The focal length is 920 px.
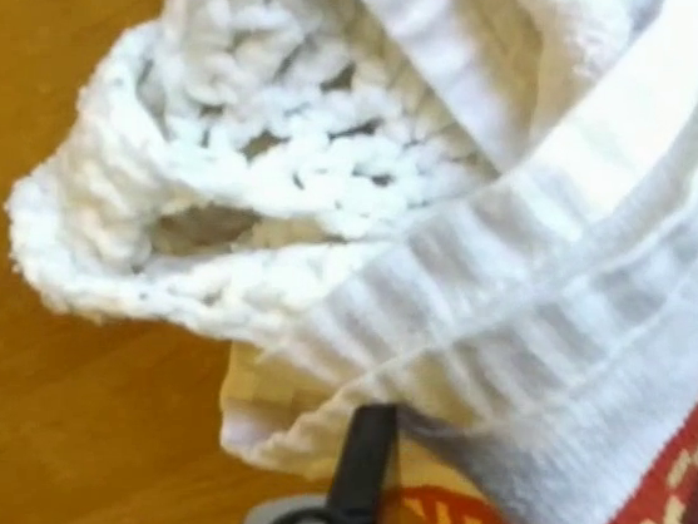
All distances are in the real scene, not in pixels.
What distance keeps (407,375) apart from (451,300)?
0.048 ft

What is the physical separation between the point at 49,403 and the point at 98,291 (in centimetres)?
10.7

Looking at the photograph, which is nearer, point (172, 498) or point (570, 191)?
point (570, 191)

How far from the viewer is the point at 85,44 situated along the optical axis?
21.1cm

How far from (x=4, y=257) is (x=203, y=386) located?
0.057 m

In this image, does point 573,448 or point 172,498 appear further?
point 172,498

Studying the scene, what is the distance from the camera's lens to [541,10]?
14.0 cm

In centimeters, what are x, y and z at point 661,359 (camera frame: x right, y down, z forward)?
(5.3, 1.6, 15.0)

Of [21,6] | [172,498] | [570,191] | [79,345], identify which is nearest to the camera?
[570,191]

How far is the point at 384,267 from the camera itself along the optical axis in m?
0.147

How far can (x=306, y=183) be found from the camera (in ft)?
0.523

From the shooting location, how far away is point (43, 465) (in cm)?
27.0

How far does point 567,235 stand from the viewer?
13.9 centimetres

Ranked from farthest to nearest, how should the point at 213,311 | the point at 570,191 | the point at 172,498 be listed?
the point at 172,498, the point at 213,311, the point at 570,191

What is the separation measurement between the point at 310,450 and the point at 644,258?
69mm

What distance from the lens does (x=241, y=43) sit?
15.4 centimetres

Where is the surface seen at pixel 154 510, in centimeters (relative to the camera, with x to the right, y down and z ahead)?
(-5.6, 7.3, 27.3)

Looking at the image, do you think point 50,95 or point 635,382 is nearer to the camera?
point 635,382

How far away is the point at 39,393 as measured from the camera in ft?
0.846

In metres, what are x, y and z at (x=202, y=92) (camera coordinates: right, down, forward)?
(-0.023, -0.027, 0.157)

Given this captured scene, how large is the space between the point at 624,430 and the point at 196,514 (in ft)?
0.514

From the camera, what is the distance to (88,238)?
165 mm

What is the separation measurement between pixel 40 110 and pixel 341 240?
9.4 cm
